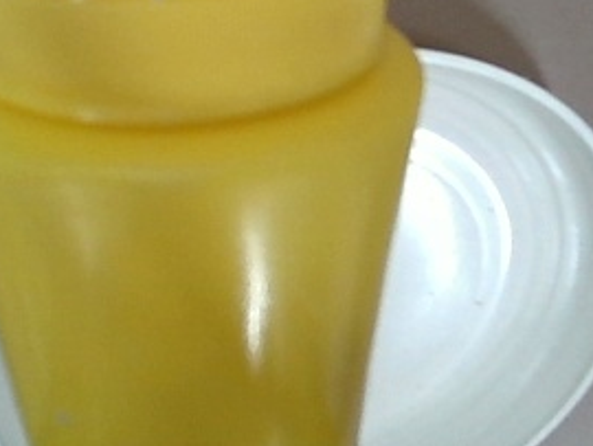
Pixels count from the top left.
### Tell me if the point at <536, 291> is beyond 20 inches from the camera. Write 1 for yes and 0 for no.
0

### Checking: how far is the point at <203, 62> from my camera right now? (in inches)
Approx. 4.3 inches.

### If you stretched a string from the point at <334, 53> straight to the point at <203, 62>, how long would it be? (in inches)
Approx. 2.1 inches.

### Of the point at <194, 286> and the point at <396, 113>, which one is farther from the camera?
The point at <396, 113>.

